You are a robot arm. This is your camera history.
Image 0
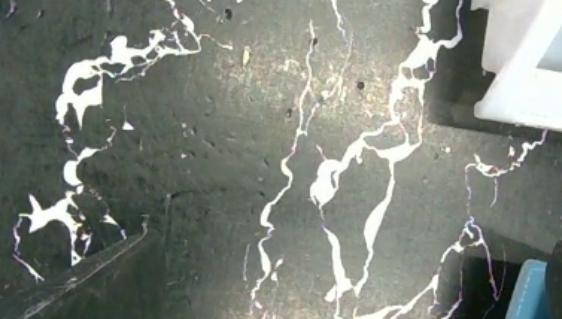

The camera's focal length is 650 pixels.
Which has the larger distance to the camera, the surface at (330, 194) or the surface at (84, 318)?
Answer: surface at (330, 194)
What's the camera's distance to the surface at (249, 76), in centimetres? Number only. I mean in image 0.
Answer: 27.8
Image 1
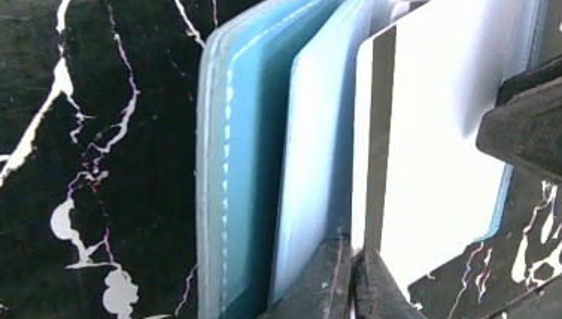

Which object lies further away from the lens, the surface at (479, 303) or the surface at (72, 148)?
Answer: surface at (479, 303)
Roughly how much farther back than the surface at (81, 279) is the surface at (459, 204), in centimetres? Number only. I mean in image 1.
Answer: 5.1
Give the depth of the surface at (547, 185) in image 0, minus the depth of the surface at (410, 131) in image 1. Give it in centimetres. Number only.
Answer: 12.0
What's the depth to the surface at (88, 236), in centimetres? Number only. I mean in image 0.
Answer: 27.1
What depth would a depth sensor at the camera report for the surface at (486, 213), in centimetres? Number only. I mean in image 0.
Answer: 29.0
